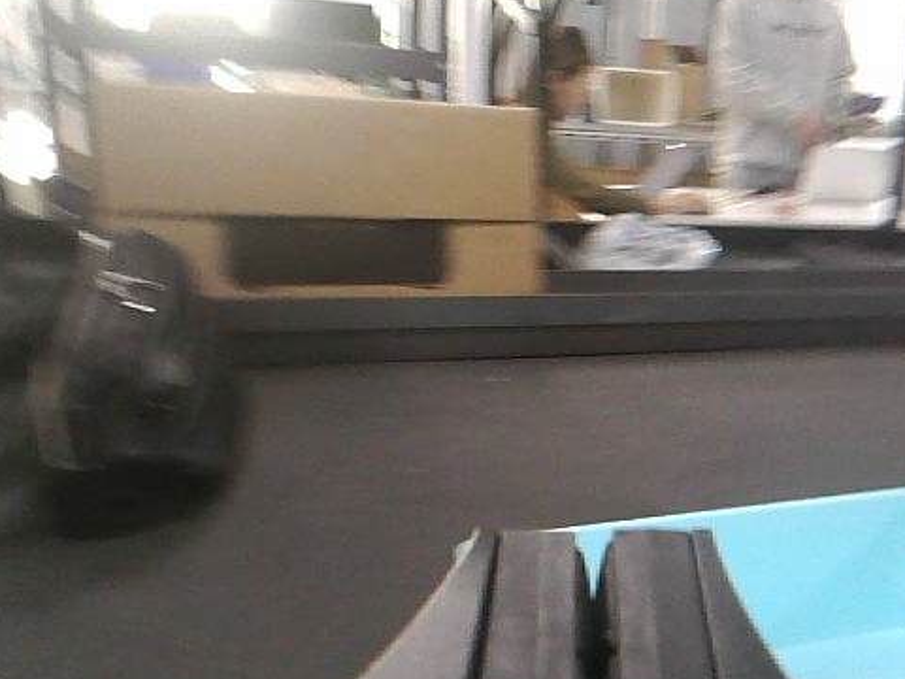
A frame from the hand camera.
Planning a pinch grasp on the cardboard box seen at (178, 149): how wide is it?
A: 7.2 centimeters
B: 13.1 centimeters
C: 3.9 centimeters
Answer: B
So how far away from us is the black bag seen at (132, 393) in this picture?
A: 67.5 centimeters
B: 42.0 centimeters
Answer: A
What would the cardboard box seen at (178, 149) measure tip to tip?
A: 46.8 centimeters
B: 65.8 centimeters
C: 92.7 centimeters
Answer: A
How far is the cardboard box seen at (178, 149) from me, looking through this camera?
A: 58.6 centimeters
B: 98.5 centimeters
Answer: B
